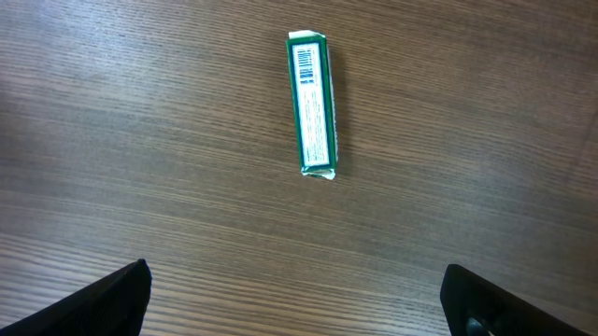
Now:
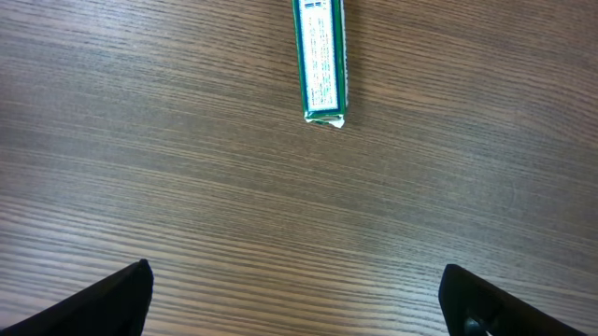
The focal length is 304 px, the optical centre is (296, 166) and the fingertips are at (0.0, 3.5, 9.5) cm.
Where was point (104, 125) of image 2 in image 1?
[125, 176]
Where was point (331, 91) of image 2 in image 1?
[323, 149]
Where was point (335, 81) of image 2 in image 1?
[327, 142]
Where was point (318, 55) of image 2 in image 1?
[311, 121]
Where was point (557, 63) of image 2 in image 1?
[512, 122]
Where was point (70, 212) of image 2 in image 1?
[89, 254]
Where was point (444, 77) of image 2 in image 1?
[419, 134]
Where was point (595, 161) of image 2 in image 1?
[554, 204]
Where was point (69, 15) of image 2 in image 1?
[104, 86]
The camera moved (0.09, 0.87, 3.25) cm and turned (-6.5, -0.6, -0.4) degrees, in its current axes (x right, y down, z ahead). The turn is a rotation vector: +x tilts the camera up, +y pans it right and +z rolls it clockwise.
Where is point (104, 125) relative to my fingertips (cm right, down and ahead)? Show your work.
Same point in image 1: (125, 176)
Lens distortion: small
Without the rotation = (125, 176) rotated by (6.5, 0.6, 0.4) degrees = (129, 140)
Shift in x = 129 - 104 = 25 px
Pixels from centre = 129 - 296 = -167 px
Depth = (focal length · move right - pixels from centre · move ahead) / shift = (304 · 0.09 - (-167) · 3.25) / 25 = (27.36 - (-542.75)) / 25 = 570.11 / 25 = 22.8 cm
Right of the camera ≈ -14.6 cm
Down from the camera ≈ -3.1 cm
Offset = (right, down, depth) - fingertips = (-14.6, -3.1, 22.8) - (0.0, 3.5, 9.5) = (-14.6, -6.6, 13.3) cm
Between the fingers? no
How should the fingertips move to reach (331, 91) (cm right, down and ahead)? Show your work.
Same point in image 1: (323, 149)
Lens distortion: small
Without the rotation = (323, 149) rotated by (6.5, 0.6, 0.4) degrees = (327, 114)
Shift in y = 114 - 91 = 23 px
Pixels from centre = 114 - 166 = -52 px
Depth = (focal length · move down - pixels from centre · move ahead) / shift = (304 · 0.87 - (-52) · 3.25) / 23 = (264.48 - (-169)) / 23 = 433.48 / 23 = 18.8 cm
Right of the camera = (x - centre x) · depth / focal length = (331 - 296) · 18.8 / 304 = 2.2 cm
Down from the camera = (y - centre y) · depth / focal length = (91 - 166) · 18.8 / 304 = -4.6 cm
Offset = (right, down, depth) - fingertips = (2.2, -4.6, 18.8) - (0.0, 3.5, 9.5) = (2.2, -8.1, 9.3) cm
Between the fingers? no
